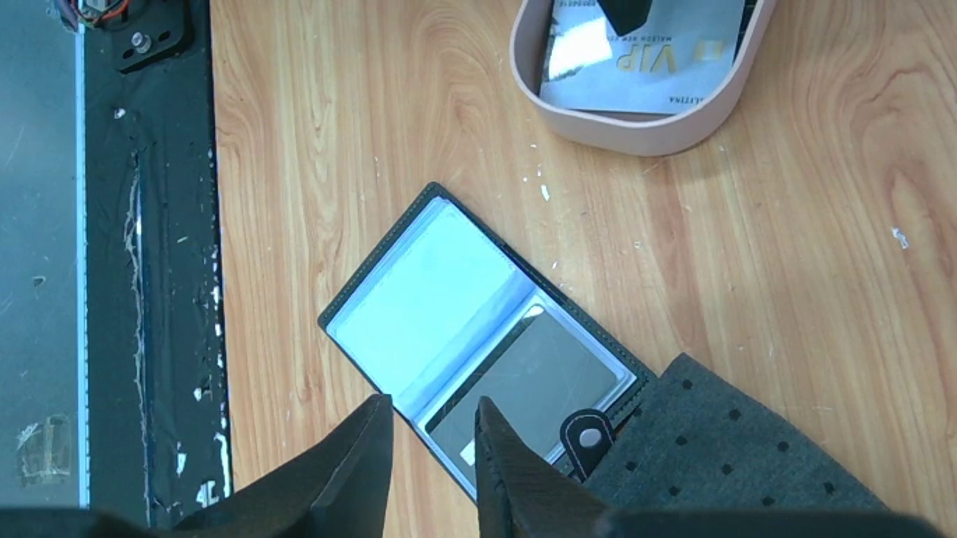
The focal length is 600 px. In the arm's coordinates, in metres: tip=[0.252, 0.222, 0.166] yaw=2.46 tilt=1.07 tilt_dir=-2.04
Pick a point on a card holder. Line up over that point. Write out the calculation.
Card holder: pixel (447, 320)
Spot straight below the gripper: (549, 419)
Error right in the picture ≈ -0.051 m
Error up in the picture ≈ 0.050 m
Picture right, in the arm's axes = (cos(yaw), sin(yaw)) = (cos(2.46), sin(2.46)) = (-0.777, 0.630)
Picture up, in the arm's axes = (-sin(yaw), cos(yaw)) = (-0.630, -0.777)
Move = error right × picture right + error up × picture up = -0.051 × (-0.777, 0.630) + 0.050 × (-0.630, -0.777) = (0.008, -0.071) m
New position = tip + move = (0.252, 0.222) + (0.008, -0.071) = (0.260, 0.151) m
Distance to move = √(0.008² + (-0.071)²) = 0.071 m
Lined up to begin with (within 0.02 m)? 0.071 ≥ 0.02, so no
